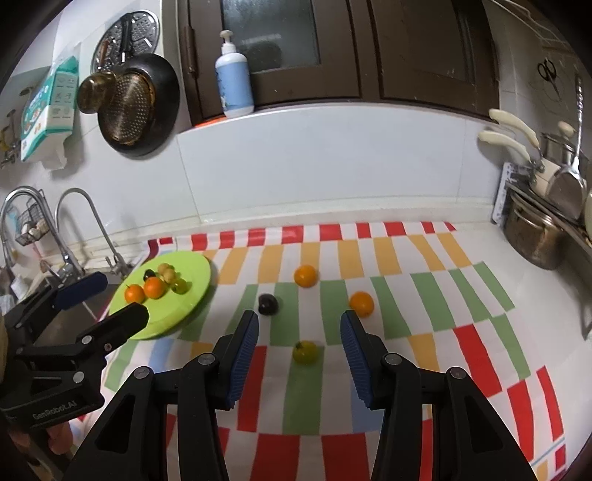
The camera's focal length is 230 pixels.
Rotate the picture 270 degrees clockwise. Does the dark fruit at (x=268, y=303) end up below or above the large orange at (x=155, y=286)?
above
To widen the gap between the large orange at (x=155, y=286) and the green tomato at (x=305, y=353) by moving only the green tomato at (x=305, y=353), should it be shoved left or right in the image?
right
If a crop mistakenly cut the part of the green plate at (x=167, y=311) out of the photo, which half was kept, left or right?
right
